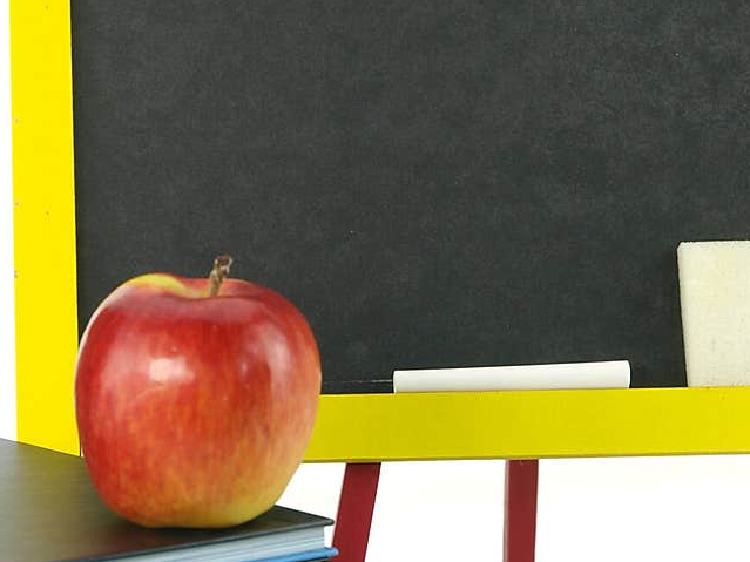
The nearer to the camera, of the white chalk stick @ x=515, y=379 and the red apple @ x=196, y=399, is the red apple.
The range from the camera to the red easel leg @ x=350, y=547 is 91.8 cm.
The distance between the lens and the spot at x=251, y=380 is 70.8 cm.
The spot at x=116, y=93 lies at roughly 93.5 cm from the camera.
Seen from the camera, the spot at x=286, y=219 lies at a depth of 93.2 cm.
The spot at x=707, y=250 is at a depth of 93.1 cm.
